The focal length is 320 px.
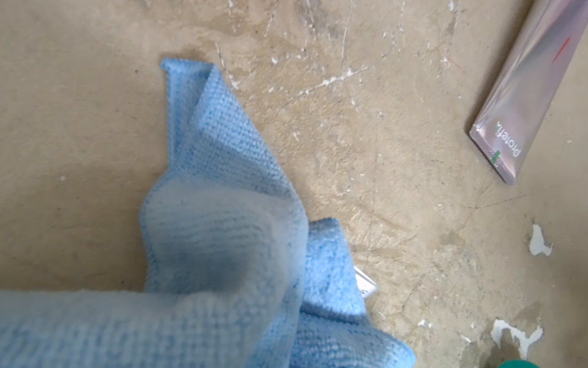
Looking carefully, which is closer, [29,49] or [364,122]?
[29,49]

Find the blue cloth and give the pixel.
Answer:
(203,226)

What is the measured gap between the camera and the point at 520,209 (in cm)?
24.1

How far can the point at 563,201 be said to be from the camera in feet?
0.89

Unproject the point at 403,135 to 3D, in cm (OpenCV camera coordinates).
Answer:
(5.9, -2.4, 18.7)

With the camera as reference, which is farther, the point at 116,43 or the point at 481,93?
the point at 481,93

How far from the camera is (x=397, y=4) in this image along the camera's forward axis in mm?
193

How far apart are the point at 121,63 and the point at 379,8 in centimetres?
13.7

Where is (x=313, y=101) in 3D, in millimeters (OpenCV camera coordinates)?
(8, -36, 158)

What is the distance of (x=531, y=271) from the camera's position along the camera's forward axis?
24.3 centimetres

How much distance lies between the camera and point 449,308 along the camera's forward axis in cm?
19.5

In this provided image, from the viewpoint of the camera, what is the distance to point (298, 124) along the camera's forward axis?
0.15m

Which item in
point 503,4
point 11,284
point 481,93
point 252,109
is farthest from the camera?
point 503,4

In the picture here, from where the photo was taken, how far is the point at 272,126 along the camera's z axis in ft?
0.48

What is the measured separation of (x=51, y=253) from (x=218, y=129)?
0.07 metres

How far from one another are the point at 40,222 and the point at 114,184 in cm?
2.5

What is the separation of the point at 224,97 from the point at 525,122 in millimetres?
206

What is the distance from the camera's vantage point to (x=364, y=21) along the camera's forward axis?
0.588ft
